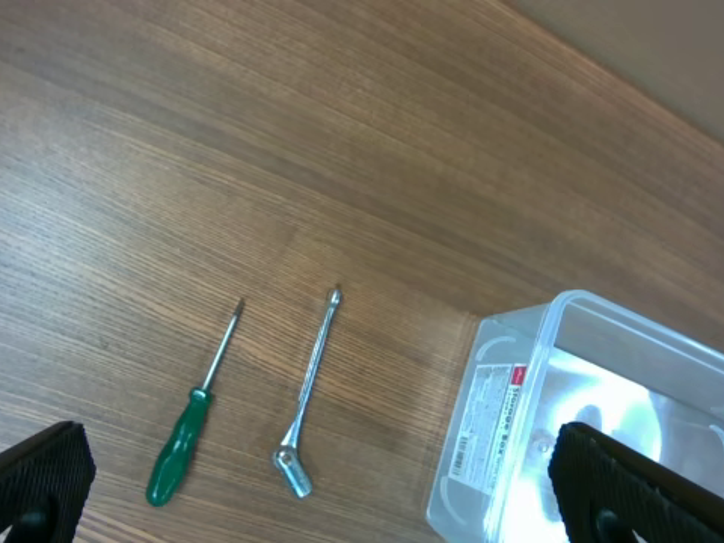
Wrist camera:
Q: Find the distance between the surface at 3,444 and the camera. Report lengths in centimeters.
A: 27.6 centimeters
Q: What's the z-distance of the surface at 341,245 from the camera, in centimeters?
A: 36.9 centimeters
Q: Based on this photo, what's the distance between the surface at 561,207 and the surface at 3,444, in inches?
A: 17.8 inches
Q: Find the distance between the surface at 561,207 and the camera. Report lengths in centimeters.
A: 44.2 centimeters
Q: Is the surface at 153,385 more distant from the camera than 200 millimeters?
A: yes
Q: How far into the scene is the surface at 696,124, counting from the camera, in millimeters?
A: 515 millimeters
